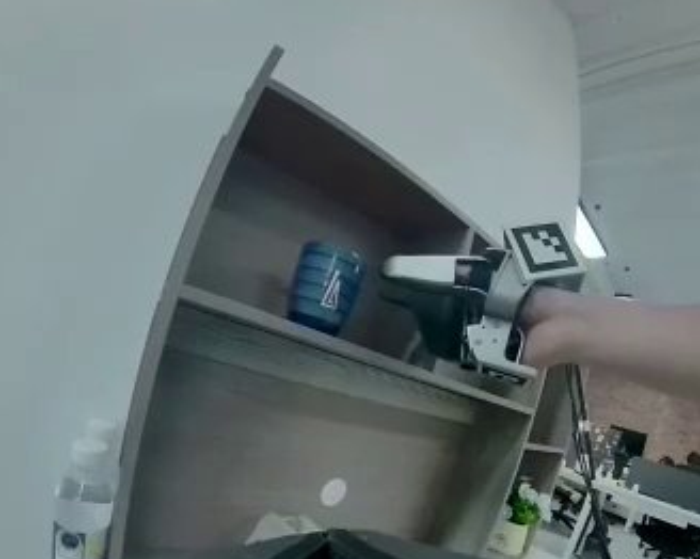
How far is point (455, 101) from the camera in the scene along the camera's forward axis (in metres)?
0.675

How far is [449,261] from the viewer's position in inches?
12.19

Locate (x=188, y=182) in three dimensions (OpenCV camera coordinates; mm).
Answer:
(-197, -128, 384)

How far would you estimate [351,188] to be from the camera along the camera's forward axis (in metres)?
0.451

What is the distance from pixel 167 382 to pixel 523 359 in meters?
0.390

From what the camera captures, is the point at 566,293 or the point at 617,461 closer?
the point at 566,293

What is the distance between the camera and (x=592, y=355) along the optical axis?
0.234m

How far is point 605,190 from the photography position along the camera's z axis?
2358 mm

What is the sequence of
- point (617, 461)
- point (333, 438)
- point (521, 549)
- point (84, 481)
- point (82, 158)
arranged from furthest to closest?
point (617, 461) → point (521, 549) → point (333, 438) → point (82, 158) → point (84, 481)

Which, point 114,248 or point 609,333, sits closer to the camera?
point 609,333

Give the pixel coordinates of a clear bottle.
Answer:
(84, 513)

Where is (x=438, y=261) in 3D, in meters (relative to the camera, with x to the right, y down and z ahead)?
(0.086, -0.019, 0.314)

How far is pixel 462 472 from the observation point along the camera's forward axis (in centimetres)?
59.1

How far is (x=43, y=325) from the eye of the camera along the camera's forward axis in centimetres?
27.7

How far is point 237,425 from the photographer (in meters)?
0.380

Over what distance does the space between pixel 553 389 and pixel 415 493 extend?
19.42 inches

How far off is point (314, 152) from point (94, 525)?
0.464 m

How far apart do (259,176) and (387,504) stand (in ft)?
1.960
